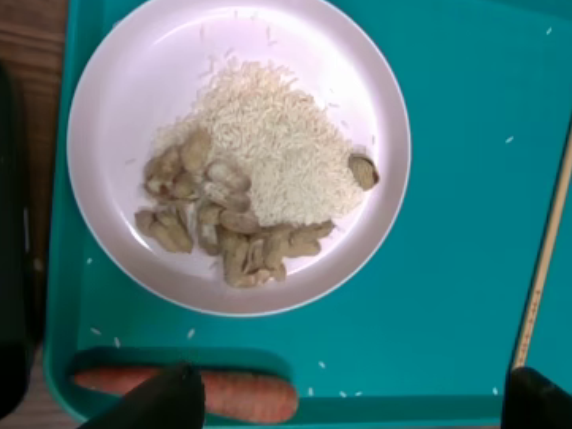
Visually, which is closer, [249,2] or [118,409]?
[118,409]

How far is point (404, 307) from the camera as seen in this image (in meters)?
0.34

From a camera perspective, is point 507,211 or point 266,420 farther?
point 507,211

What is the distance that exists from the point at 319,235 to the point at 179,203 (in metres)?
0.08

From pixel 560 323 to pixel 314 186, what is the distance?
0.22 meters

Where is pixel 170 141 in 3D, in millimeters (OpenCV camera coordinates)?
(-62, -40, 291)

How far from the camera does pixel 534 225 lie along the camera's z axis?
0.34 meters

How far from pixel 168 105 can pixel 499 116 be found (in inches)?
8.23

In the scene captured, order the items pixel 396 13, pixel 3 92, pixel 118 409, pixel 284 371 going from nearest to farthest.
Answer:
pixel 118 409 → pixel 3 92 → pixel 396 13 → pixel 284 371

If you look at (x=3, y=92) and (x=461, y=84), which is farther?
(x=461, y=84)

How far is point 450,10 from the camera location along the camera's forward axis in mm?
311

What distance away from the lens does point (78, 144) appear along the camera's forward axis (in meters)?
0.28

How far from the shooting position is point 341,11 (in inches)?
11.05

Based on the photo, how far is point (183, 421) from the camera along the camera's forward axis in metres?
0.09

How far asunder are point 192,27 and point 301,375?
0.22 metres

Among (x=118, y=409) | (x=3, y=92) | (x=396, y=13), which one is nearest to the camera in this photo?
(x=118, y=409)

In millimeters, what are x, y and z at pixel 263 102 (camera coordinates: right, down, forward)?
(-12, -64, 294)

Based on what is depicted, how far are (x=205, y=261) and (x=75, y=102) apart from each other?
107 mm

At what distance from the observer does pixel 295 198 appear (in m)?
0.30

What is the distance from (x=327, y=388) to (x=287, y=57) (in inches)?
8.30

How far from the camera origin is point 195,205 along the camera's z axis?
0.29m

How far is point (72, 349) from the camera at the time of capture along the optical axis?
1.007 ft

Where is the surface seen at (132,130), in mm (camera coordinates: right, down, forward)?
(-82, -45, 290)
